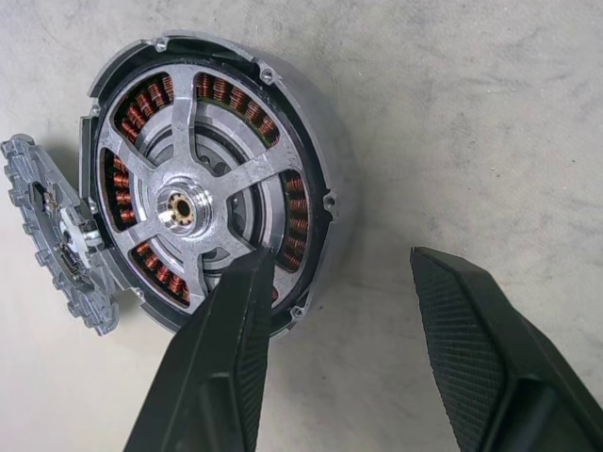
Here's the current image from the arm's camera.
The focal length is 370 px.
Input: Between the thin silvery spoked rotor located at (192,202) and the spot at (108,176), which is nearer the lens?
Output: the thin silvery spoked rotor located at (192,202)
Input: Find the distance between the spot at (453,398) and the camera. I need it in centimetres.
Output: roughly 7.8 cm
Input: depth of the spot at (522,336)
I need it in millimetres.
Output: roughly 63 mm
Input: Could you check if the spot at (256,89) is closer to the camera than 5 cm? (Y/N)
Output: N
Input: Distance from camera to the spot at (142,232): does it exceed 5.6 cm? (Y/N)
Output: Y
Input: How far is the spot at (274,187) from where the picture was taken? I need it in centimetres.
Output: roughly 10.0 cm
